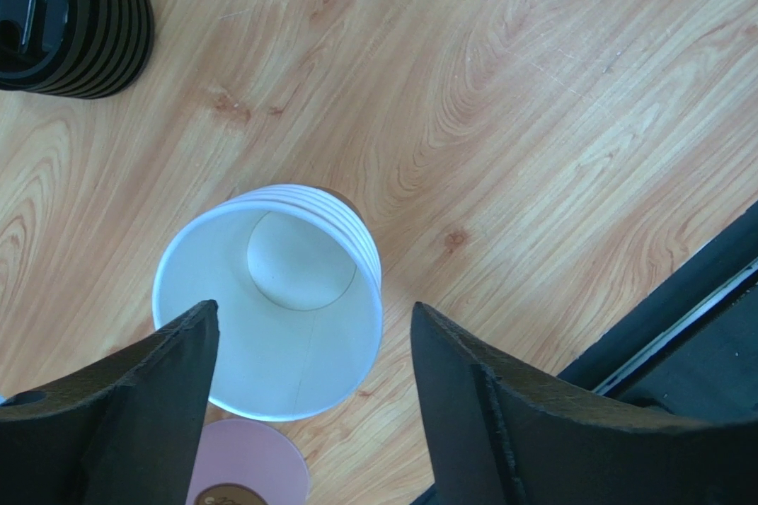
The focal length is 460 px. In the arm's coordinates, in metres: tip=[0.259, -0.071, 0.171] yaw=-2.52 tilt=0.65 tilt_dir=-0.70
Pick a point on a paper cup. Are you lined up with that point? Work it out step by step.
Paper cup: pixel (273, 255)
Spot straight below the gripper: (361, 227)
Offset right in the image: about -0.043 m
Offset up in the image: about -0.006 m
Image right, in the arm's axes = (cos(yaw), sin(yaw)) = (cos(-2.52), sin(-2.52)) = (-0.813, -0.582)
Image up, in the arm's axes = (-sin(yaw), cos(yaw)) = (0.582, -0.813)
Move = offset right * image right + offset up * image up = -0.043 * (-0.813, -0.582) + (-0.006) * (0.582, -0.813) = (0.031, 0.030) m
New position = tip + move = (0.259, -0.071) + (0.031, 0.030) = (0.290, -0.041) m
Length of the move = sqrt(0.031^2 + 0.030^2) = 0.043 m
Lined up (within 0.02 m)? 0.043 >= 0.02, so no
